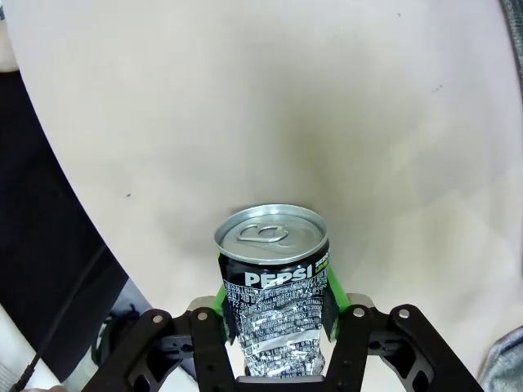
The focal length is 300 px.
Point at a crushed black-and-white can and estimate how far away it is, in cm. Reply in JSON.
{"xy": [274, 261], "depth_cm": 11.2}
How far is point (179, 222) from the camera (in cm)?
16.9
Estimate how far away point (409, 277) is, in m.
0.162
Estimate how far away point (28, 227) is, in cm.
19.5
